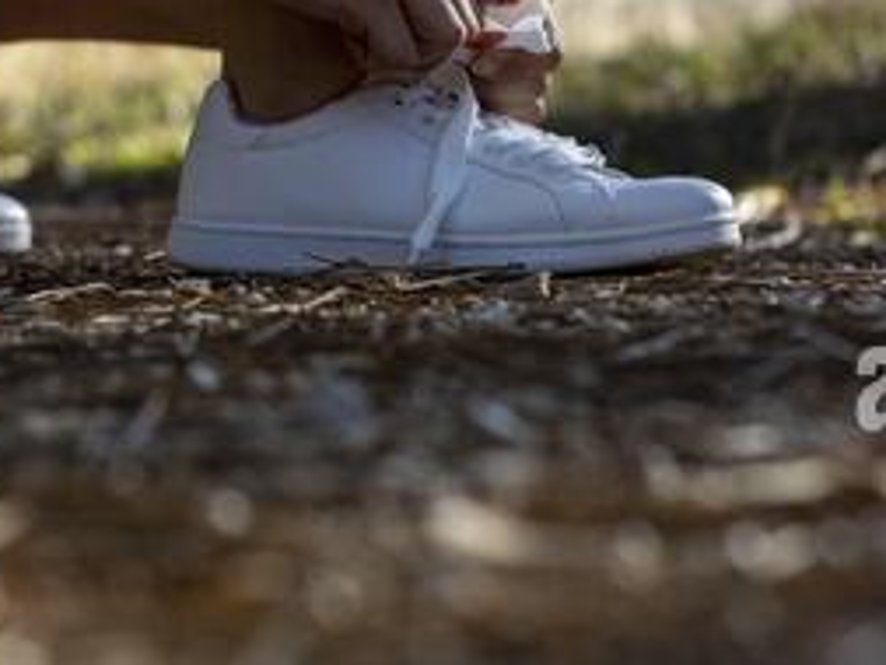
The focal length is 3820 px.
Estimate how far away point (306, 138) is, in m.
1.815
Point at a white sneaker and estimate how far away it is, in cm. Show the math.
Location: (425, 194)
Edge pixels: (187, 180), (733, 208)
Apparent size = √((733 − 187)² + (208 − 180)²) = 547 px
Actual size ≈ 25.9 cm
Depth = focal length × actual size / apparent size = 3820 × 25.9 / 547 = 180.9 cm
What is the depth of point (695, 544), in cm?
129.9
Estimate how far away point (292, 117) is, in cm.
183.2
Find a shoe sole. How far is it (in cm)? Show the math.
Location: (467, 257)
Edge pixels: (173, 250), (740, 243)
Apparent size = √((740 − 173)² + (250 − 243)²) = 567 px
Actual size ≈ 27.1 cm
Depth = focal length × actual size / apparent size = 3820 × 27.1 / 567 = 182.6 cm
